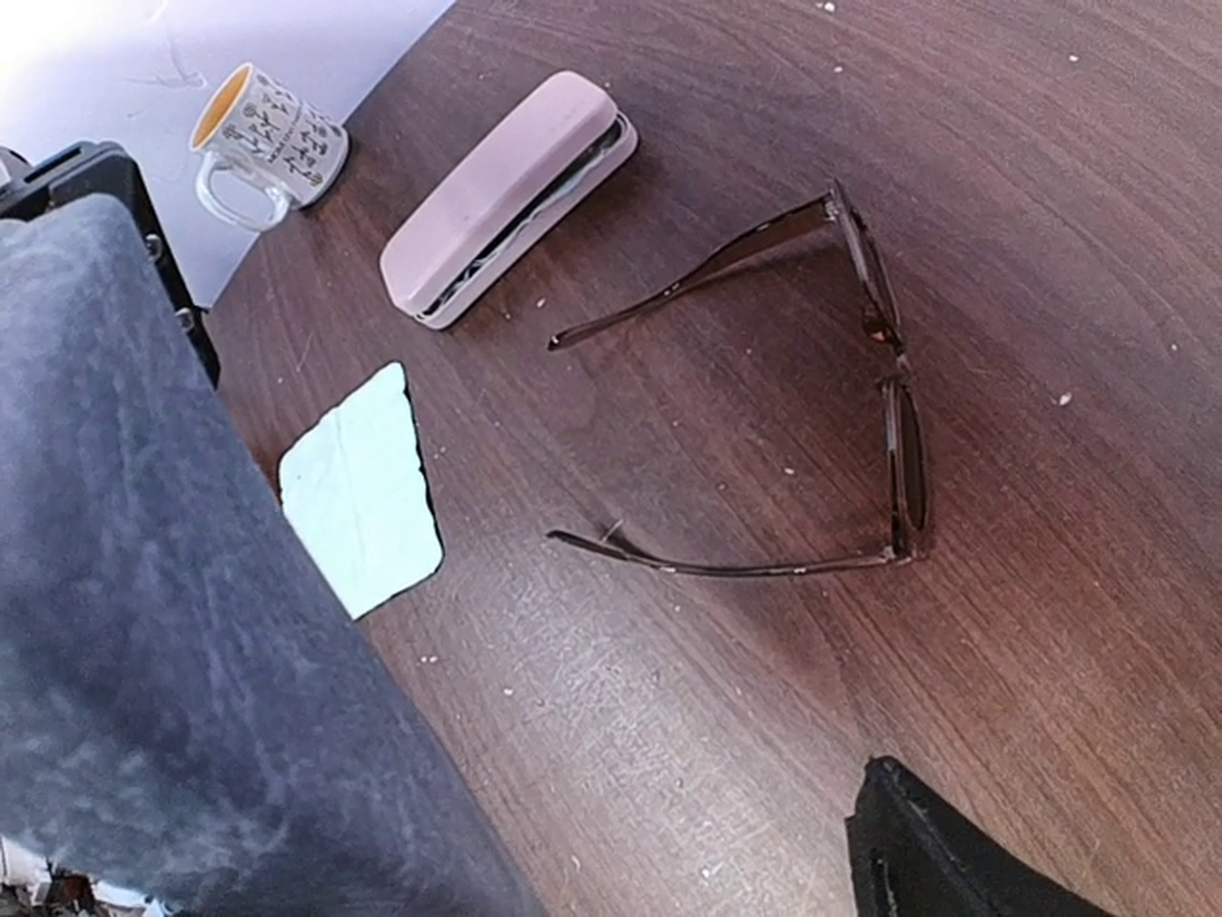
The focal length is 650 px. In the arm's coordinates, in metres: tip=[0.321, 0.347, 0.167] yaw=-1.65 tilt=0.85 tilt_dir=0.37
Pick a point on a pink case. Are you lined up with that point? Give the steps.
Pink case: pixel (562, 119)
Where the gripper would land if lowered straight down: (814, 716)
Gap right in the picture ~ -0.084 m
Gap up in the picture ~ 0.288 m
Picture right, in the arm's axes = (cos(yaw), sin(yaw)) = (cos(-1.65), sin(-1.65)) = (-0.079, -0.997)
Picture up, in the arm's axes = (-sin(yaw), cos(yaw)) = (0.997, -0.079)
Move = gap right * picture right + gap up * picture up = -0.084 * (-0.079, -0.997) + 0.288 * (0.997, -0.079) = (0.294, 0.061) m
Target = tip + move = (0.321, 0.347) + (0.294, 0.061) = (0.615, 0.408) m
Distance to move = sqrt(0.294**2 + 0.061**2) = 0.300 m
Lined up (within 0.02 m)? 0.300 >= 0.02, so no
